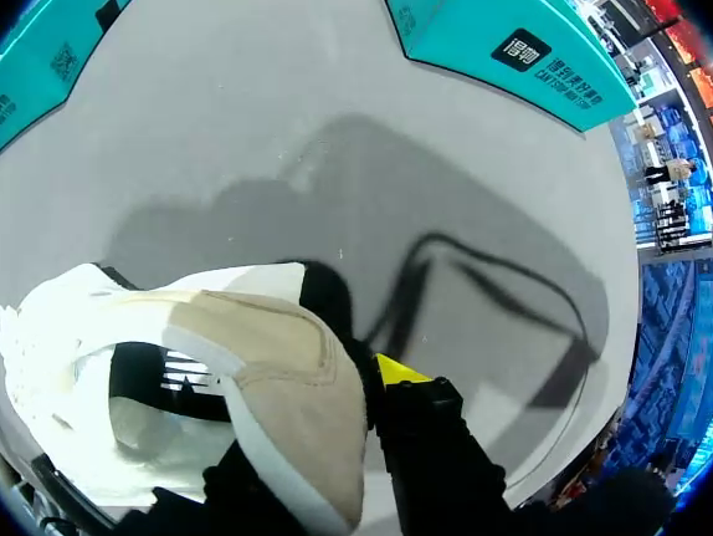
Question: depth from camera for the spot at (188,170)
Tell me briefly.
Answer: Along the camera's viewing axis, the spot at (188,170) is 15.2 cm out.

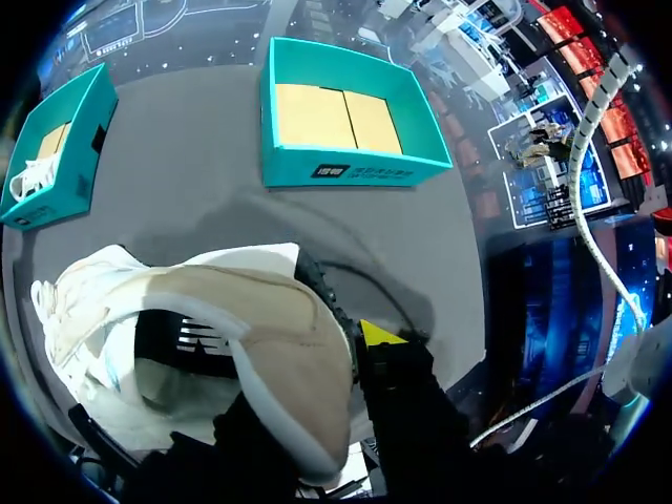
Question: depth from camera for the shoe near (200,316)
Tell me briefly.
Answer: Along the camera's viewing axis, the shoe near (200,316) is 6.4 cm out.

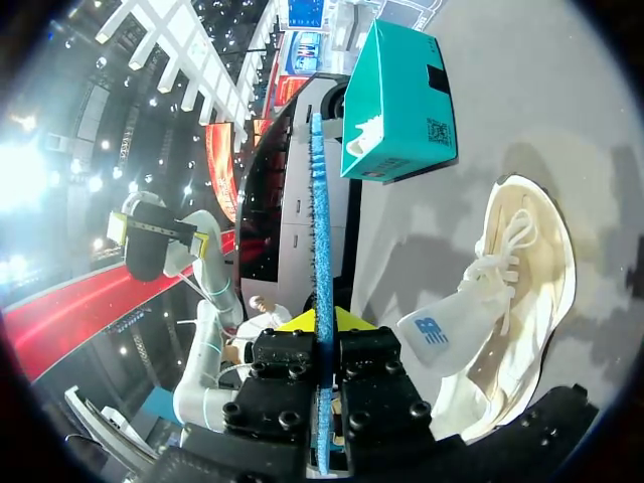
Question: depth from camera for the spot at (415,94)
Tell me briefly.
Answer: Along the camera's viewing axis, the spot at (415,94) is 27.2 cm out.

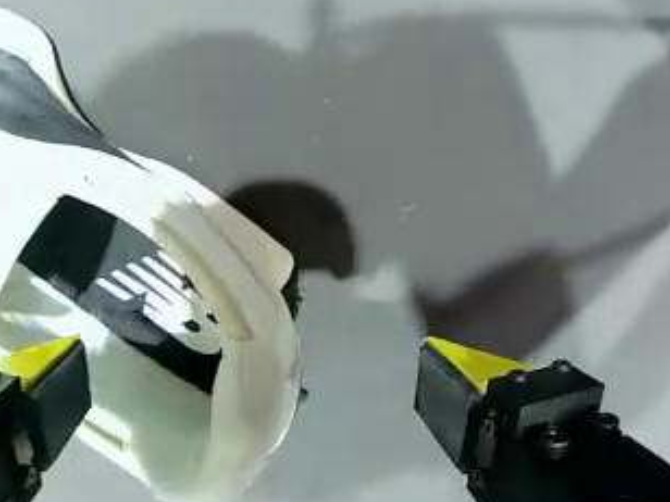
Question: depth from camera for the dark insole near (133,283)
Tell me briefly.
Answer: Along the camera's viewing axis, the dark insole near (133,283) is 19.0 cm out.

